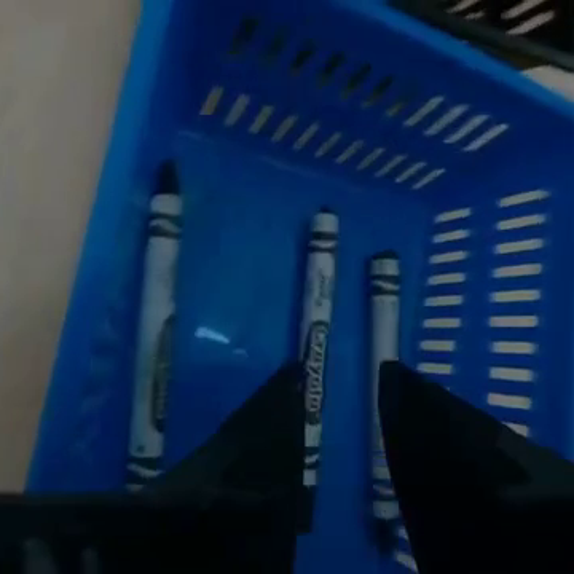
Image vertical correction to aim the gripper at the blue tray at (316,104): Up.
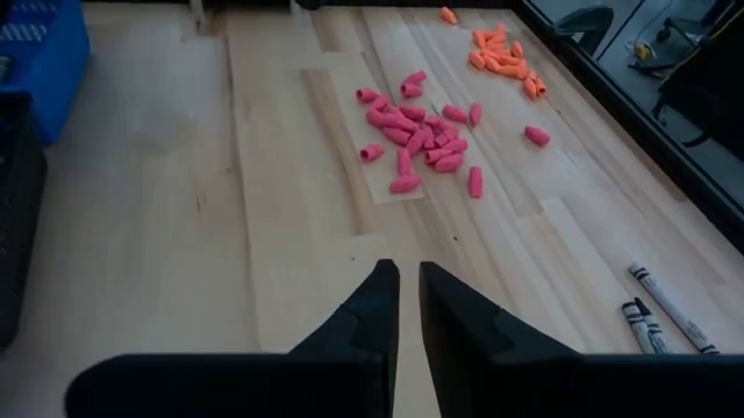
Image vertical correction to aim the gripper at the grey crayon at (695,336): Down.
